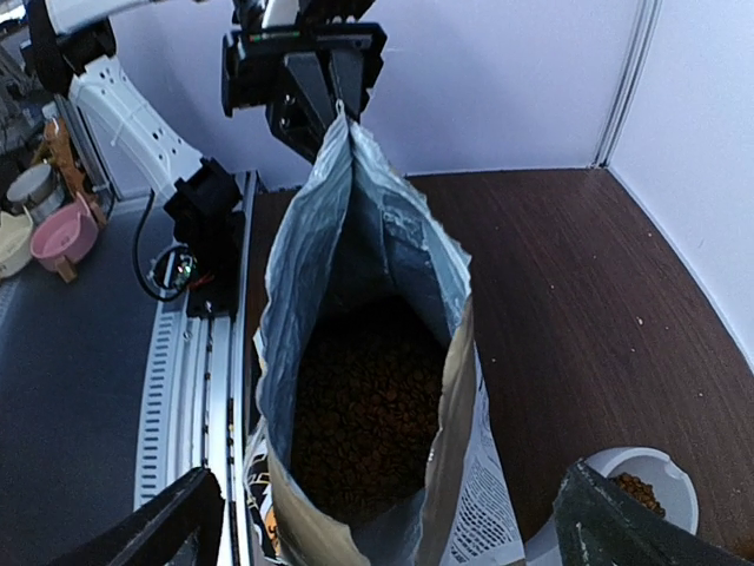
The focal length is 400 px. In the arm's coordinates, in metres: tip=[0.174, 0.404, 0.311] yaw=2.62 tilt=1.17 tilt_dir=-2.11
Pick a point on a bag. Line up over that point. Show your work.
Bag: at (359, 241)
Where the gripper would land: (381, 560)
Error right in the image: about -0.013 m
Error up in the image: about 0.143 m
Image right, in the arm's axes = (cos(yaw), sin(yaw)) = (cos(2.62), sin(2.62)) = (-0.867, 0.498)
Image up, in the arm's axes = (-sin(yaw), cos(yaw)) = (-0.498, -0.867)
Move = error right * image right + error up * image up = -0.013 * (-0.867, 0.498) + 0.143 * (-0.498, -0.867) = (-0.060, -0.130) m
Target = tip + move = (0.174, 0.404) + (-0.060, -0.130) = (0.114, 0.274) m
Distance to move = sqrt((-0.060)^2 + (-0.130)^2) = 0.143 m
Lined up before the move (within 0.02 m)? 0.143 >= 0.02, so no
